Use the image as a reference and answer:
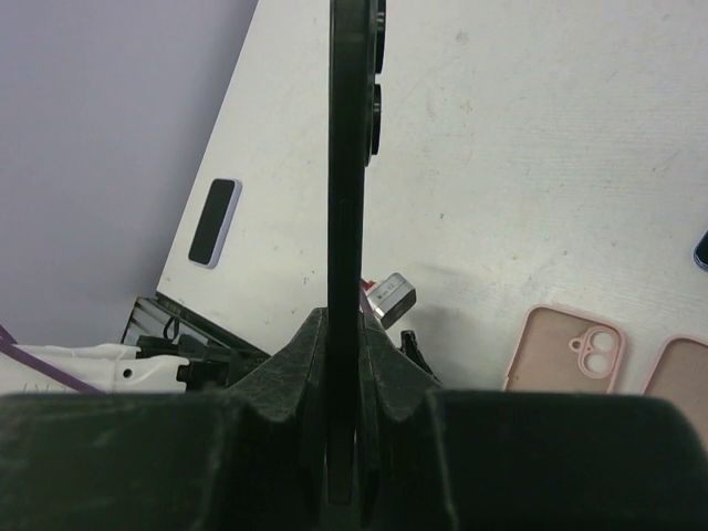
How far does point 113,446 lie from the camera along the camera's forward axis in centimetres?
3.1

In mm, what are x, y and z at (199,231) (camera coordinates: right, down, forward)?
(-255, -54, 728)

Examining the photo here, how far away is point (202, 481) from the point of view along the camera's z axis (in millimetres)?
30

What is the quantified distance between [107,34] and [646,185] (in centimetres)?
79.1

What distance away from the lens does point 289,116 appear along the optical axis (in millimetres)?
669

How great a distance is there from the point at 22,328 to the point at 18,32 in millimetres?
446

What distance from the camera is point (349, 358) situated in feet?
0.353

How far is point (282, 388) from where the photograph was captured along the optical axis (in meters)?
0.079

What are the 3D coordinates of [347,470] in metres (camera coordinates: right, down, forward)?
(-0.001, 0.054, 0.114)

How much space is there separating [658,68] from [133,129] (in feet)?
2.485

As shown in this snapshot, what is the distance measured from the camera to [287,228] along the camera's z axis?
0.612m

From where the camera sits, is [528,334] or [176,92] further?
[176,92]

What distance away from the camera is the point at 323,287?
0.543 meters

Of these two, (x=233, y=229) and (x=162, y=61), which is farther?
(x=162, y=61)

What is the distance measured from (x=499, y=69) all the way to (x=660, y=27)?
14.1 centimetres

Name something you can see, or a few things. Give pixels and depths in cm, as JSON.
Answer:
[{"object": "empty pink phone case", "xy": [565, 347], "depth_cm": 35.9}, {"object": "black phone", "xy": [345, 156], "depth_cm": 9.1}]

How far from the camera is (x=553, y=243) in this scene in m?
0.385
